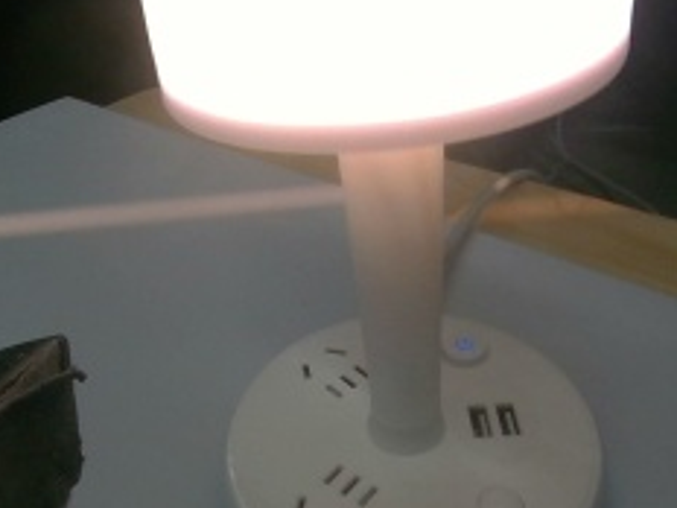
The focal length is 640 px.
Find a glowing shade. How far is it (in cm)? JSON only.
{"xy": [313, 62], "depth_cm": 9.7}
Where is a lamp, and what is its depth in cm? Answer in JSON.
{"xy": [412, 442], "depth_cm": 18.8}
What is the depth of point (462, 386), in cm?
20.9
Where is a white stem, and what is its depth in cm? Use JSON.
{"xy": [392, 179], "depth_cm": 13.4}
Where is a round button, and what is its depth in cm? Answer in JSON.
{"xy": [503, 506], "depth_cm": 17.4}
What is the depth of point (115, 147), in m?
0.473
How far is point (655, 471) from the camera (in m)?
0.212
